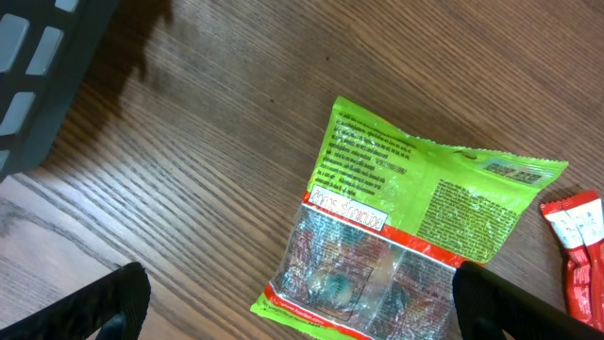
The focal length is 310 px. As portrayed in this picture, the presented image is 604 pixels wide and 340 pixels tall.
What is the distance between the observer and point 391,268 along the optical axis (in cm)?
19.3

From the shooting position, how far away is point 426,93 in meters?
0.201

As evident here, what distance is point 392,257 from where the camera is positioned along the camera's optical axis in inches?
7.56

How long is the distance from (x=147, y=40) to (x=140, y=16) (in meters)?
0.015

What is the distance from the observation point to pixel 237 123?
0.210 meters

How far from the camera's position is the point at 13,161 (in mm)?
194

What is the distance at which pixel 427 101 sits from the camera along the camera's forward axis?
7.96 inches

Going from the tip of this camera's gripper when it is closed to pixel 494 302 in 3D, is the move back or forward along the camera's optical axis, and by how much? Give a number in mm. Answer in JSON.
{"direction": "back", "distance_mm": 21}

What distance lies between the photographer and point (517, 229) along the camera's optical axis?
0.705ft

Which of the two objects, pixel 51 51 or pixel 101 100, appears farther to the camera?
pixel 101 100

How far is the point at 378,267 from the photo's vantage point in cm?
19.4

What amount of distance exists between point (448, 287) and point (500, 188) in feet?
0.229

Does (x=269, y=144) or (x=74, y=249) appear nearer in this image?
(x=269, y=144)

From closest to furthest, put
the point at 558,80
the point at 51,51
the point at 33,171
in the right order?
the point at 51,51
the point at 558,80
the point at 33,171

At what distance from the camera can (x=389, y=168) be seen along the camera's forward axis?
0.188 metres

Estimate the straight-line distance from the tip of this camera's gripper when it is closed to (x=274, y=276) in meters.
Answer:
0.125

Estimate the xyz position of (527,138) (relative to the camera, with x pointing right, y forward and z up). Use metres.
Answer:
(0.150, 0.203, 0.022)

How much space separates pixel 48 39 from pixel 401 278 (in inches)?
9.65

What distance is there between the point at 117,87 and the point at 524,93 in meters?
0.273

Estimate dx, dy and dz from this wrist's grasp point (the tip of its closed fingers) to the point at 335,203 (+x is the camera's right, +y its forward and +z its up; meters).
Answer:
(0.021, 0.100, 0.013)

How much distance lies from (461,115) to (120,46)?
234 millimetres

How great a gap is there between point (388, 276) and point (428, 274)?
0.98 inches

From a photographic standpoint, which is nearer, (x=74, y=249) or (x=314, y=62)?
(x=314, y=62)

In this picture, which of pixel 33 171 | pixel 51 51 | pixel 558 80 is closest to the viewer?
pixel 51 51

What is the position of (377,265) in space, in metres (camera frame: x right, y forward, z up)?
(0.047, 0.194, -0.060)

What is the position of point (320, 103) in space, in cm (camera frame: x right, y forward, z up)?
(1.1, 20.5, 4.5)

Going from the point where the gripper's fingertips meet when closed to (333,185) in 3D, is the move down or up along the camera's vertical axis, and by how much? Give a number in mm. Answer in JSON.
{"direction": "up", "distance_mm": 24}
